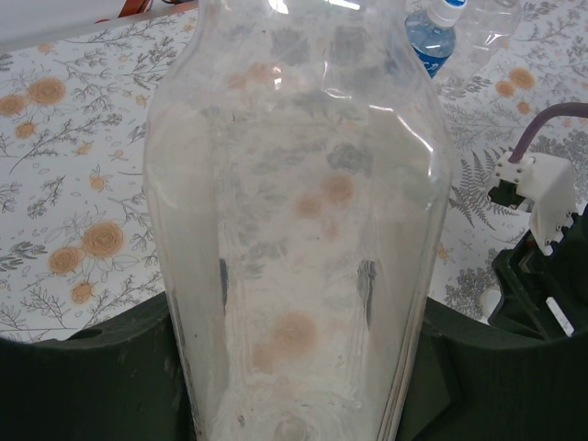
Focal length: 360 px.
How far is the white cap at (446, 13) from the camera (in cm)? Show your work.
Real size ~ 3.0 cm
Endpoints: (427, 13), (460, 13)
Size in the image = 460 - 427 = 33 px
Depth = focal length * real size / size in the image = 360 * 3.0 / 33 = 32.7 cm
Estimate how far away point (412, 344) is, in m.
0.079
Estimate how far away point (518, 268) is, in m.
0.292
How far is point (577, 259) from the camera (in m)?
0.278
